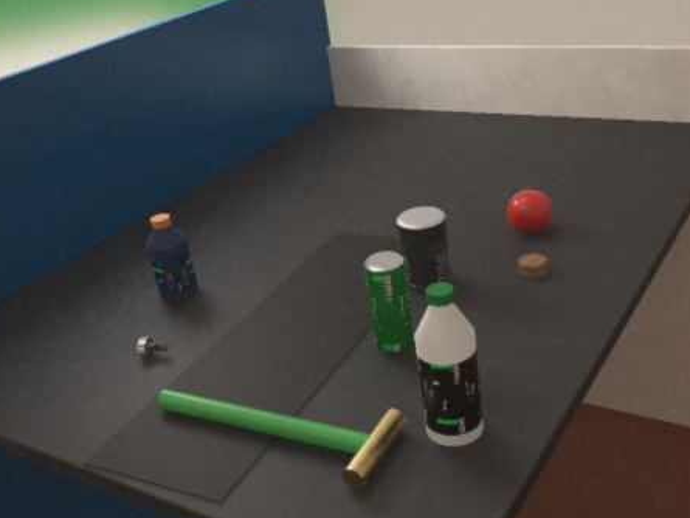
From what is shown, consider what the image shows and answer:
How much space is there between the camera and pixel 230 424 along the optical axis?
1046 millimetres

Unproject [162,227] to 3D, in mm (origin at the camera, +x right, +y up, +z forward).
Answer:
(-290, 50, 1339)

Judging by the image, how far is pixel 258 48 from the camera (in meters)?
1.96

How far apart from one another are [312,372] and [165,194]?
78.1 cm

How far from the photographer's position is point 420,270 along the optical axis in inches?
49.93

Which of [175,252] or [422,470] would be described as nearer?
[422,470]

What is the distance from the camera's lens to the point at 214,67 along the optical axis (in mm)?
1847

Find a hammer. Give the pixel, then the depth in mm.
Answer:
(298, 430), 990 mm

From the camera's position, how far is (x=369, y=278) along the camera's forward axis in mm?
1102

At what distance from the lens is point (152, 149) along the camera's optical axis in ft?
5.67

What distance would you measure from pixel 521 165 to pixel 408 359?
2.296 feet

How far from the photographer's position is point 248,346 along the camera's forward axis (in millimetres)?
1215

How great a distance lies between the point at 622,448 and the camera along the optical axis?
81.52 inches

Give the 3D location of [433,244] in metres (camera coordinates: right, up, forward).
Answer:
(0.132, 0.022, 1.249)

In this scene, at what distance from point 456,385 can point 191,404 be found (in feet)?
1.16

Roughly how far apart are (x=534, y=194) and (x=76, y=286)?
2.646ft

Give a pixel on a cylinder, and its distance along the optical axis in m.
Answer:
[532,265], 1.266 m

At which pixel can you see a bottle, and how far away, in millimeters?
[171, 261], 1347 millimeters

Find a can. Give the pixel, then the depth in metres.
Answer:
(389,301), 1.106 metres
